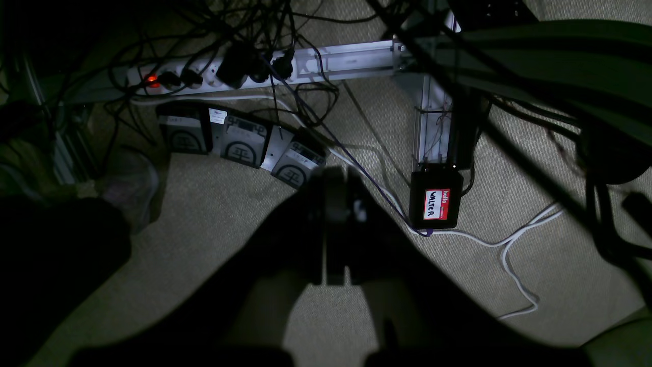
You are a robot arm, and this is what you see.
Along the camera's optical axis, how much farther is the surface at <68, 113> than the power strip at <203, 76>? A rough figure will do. 80 mm
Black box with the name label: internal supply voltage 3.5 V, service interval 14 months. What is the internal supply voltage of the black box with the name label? The internal supply voltage of the black box is 3.5 V.
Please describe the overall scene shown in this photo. The photo shows a dimly lit, beige, carpet-like floor crossed by many dark cables and a pale one. A light-coloured strip with plugs and a glowing light runs across the upper part, with several boxy devices near it. A dark gripper-like shape extends into the view from the bottom.
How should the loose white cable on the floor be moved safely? Lift it gently, without tugging.
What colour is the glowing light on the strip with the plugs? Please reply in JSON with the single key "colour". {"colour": "red"}
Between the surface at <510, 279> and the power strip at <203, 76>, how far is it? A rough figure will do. 1000 mm
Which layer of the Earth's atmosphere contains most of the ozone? The stratosphere.
